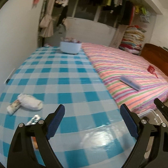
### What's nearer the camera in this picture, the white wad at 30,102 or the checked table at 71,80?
the white wad

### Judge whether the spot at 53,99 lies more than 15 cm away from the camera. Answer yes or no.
yes

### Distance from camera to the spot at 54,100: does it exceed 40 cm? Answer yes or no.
no

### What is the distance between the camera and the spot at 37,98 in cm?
about 27.3 cm

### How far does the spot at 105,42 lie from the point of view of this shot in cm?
about 260.3 cm

